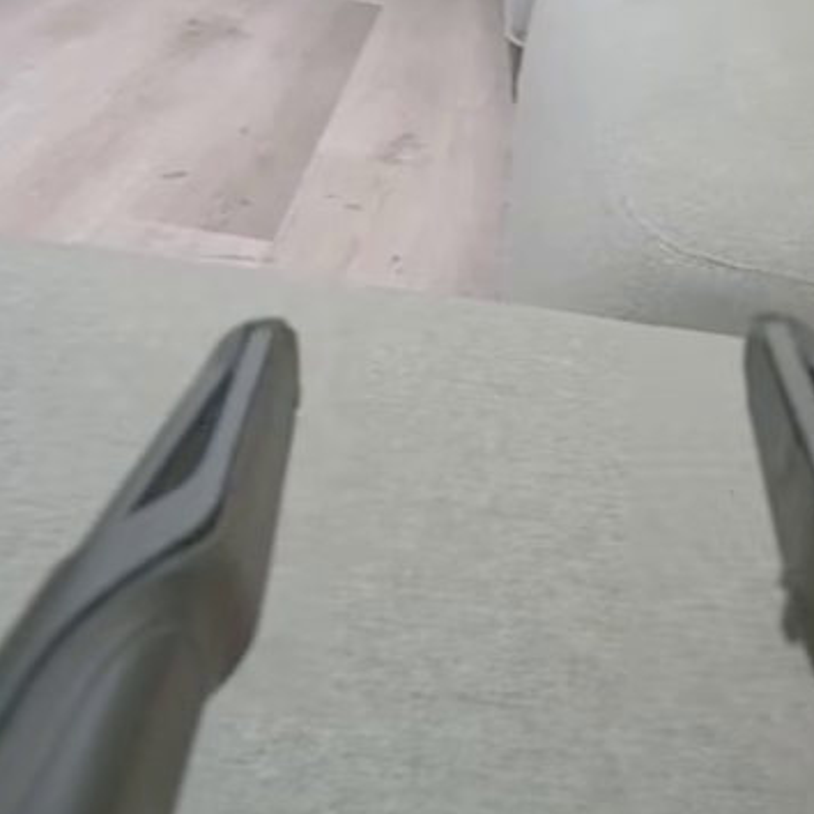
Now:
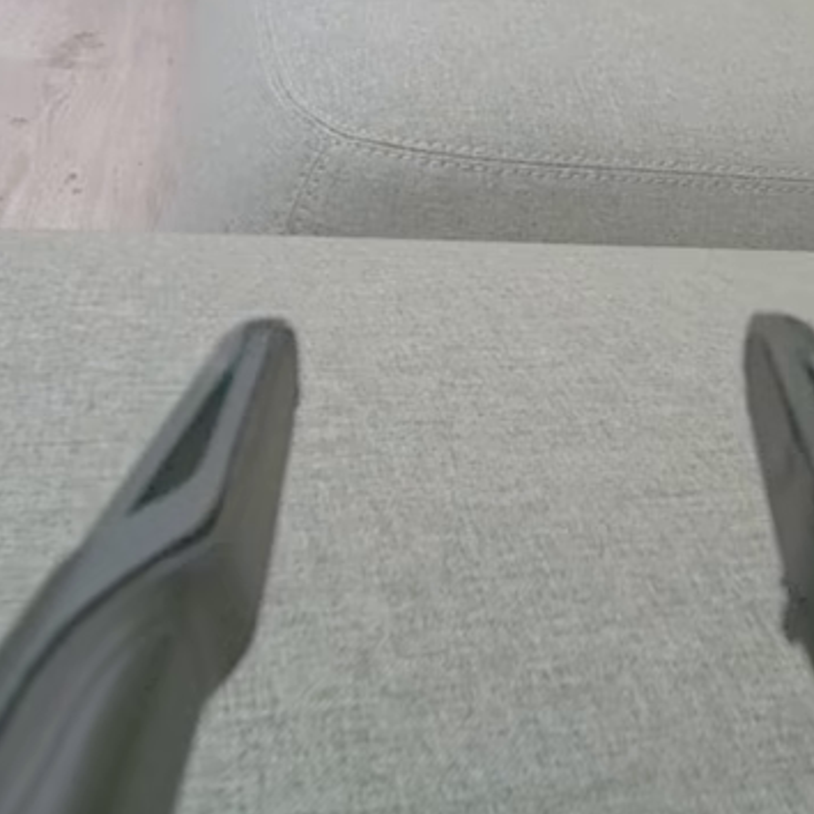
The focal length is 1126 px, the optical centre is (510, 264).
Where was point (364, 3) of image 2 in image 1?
[695, 143]
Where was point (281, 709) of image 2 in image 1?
[709, 602]
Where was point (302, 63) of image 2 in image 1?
[643, 188]
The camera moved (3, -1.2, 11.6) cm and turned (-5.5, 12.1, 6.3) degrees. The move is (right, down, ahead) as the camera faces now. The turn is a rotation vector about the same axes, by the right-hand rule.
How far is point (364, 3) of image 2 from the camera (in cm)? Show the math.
In image 1: (695, 143)
Lens distortion: small
With the camera's turn undone = (695, 143) rotated by (5.5, -12.1, -6.3) degrees = (436, 27)
Parallax in x = 436 - 364 = 72 px
Pixels from centre = 436 - 510 = -74 px
Depth = (focal length · move right - pixels from centre · move ahead) / parallax = (1126 · 3 - (-74) · 11.6) / 72 = (3378 - (-858.4)) / 72 = 4236.4 / 72 = 58.8 cm
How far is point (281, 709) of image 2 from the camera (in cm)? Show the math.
In image 1: (709, 602)
Lens distortion: small
With the camera's turn undone = (709, 602) rotated by (5.5, -12.1, -6.3) degrees = (496, 472)
Parallax in y = 472 - 709 = -237 px
Pixels from centre = 472 - 264 = 208 px
Depth = (focal length · move down - pixels from centre · move ahead) / parallax = (1126 · (-1.2) - 208 · 11.6) / (-237) = (-1351.2 - 2412.8) / (-237) = -3764 / (-237) = 15.9 cm
